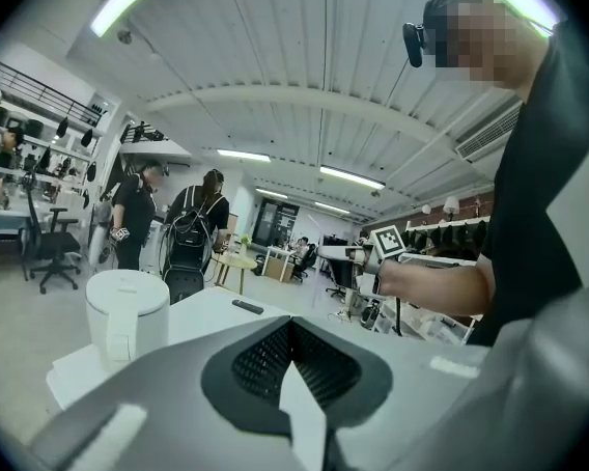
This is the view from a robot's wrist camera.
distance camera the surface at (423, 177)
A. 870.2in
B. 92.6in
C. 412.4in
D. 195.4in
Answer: B
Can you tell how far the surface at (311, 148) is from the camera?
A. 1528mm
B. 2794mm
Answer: B
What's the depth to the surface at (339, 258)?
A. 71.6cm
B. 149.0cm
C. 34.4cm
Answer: C
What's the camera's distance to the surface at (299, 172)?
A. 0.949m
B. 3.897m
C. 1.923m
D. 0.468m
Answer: B
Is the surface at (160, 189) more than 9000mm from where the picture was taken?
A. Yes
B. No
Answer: B
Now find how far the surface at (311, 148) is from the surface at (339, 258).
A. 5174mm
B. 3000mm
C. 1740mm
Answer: B
